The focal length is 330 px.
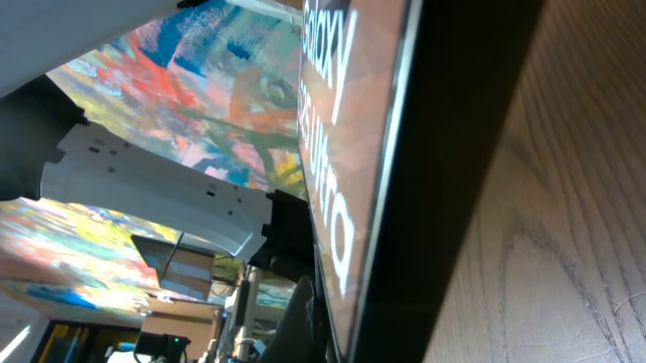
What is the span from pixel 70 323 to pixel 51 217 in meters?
3.11

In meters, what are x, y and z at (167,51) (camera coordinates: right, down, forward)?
(-0.395, -0.330, 0.840)

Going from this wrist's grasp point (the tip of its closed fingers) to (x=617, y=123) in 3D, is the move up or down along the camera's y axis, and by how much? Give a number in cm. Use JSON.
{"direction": "up", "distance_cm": 6.8}

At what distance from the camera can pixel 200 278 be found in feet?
6.58

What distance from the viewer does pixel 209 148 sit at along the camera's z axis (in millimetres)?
1179

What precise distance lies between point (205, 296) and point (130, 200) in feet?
7.49

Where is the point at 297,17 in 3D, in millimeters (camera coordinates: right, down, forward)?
(-52, -370, 744)

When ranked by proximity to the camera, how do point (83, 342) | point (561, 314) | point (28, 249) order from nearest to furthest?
point (561, 314), point (28, 249), point (83, 342)

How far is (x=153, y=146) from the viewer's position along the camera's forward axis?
1.18 metres

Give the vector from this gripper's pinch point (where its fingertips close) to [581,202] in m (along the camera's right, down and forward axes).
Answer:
(0.162, -0.021, 0.106)

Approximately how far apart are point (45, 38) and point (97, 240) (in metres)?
2.31

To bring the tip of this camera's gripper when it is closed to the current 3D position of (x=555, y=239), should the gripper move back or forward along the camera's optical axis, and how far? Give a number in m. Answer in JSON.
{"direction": "forward", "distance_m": 0.116}

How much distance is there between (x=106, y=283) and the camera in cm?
287.1

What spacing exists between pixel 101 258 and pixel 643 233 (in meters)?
2.85

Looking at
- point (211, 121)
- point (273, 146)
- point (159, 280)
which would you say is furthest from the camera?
point (159, 280)

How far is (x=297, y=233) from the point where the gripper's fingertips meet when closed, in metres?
0.26

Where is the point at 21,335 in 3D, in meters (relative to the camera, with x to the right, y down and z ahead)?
(-3.445, 1.800, 3.761)

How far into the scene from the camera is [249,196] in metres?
0.34

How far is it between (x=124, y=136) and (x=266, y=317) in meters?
0.95

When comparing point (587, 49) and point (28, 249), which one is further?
point (28, 249)

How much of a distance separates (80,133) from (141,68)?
0.73m

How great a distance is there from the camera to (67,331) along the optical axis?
3.96 m

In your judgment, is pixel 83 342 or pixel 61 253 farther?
pixel 83 342

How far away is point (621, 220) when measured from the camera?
0.584 feet

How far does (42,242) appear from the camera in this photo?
84.95 inches

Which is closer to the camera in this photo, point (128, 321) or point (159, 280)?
point (159, 280)

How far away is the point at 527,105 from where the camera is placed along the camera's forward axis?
0.842 feet
